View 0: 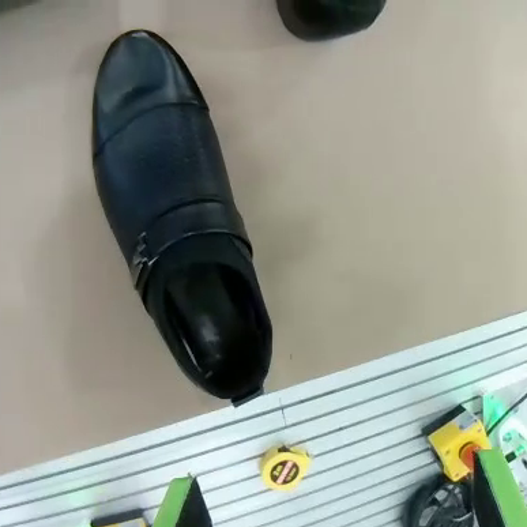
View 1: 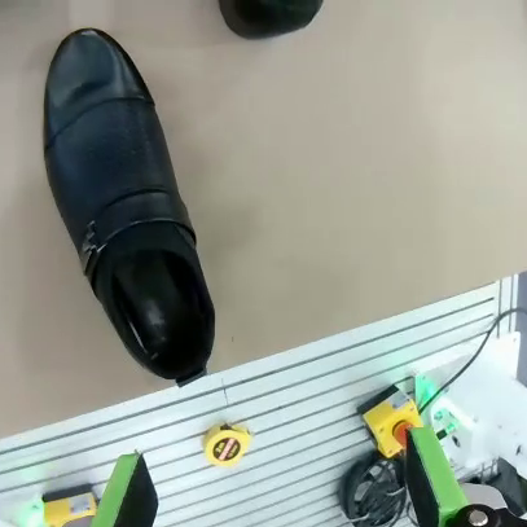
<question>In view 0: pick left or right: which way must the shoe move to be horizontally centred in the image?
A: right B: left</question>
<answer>A: right</answer>
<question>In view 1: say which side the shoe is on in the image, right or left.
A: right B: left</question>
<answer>B: left</answer>
